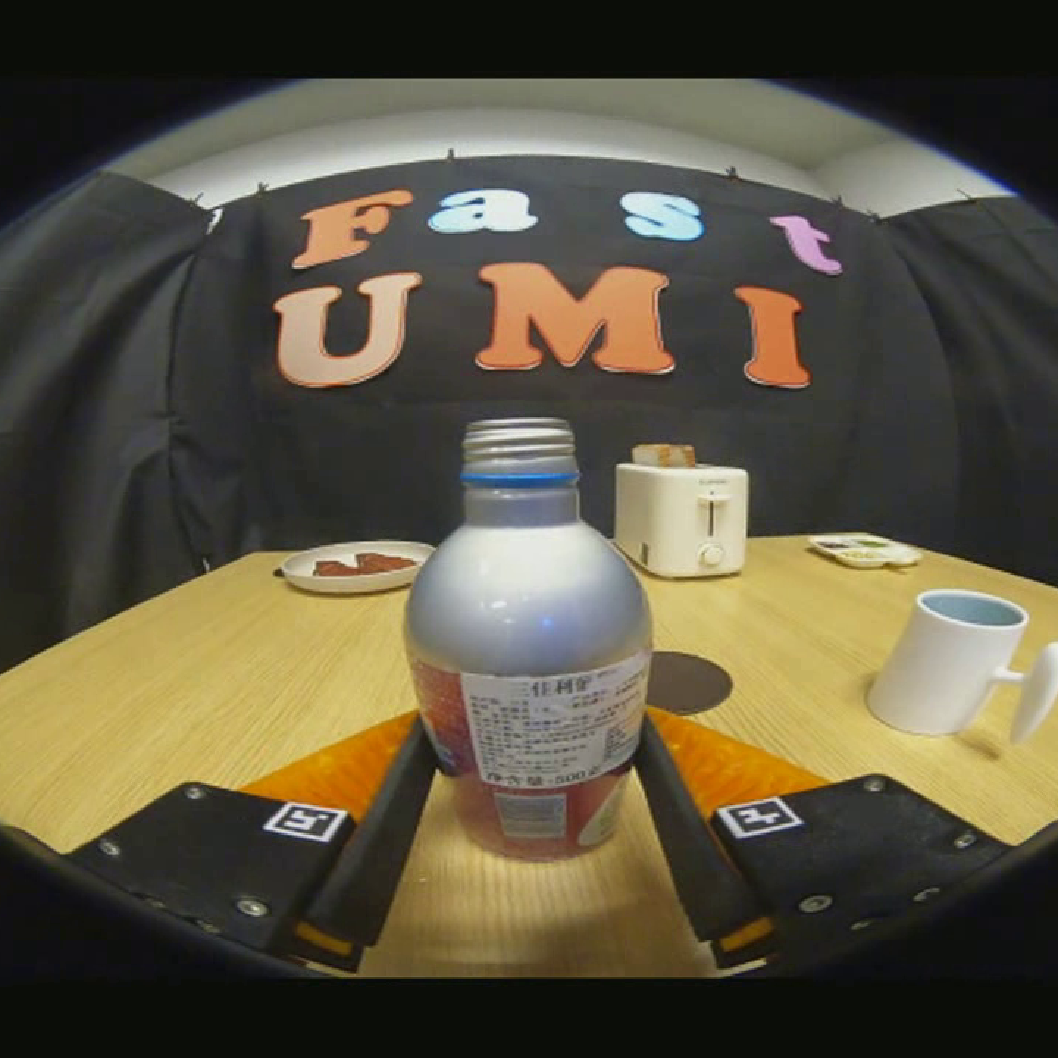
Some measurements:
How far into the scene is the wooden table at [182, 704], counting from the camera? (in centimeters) Close to 23.3 cm.
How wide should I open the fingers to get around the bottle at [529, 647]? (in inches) 2.2 in, roughly.
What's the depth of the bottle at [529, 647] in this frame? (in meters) About 0.094 m.
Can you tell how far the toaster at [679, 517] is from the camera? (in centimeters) 46.5 cm.
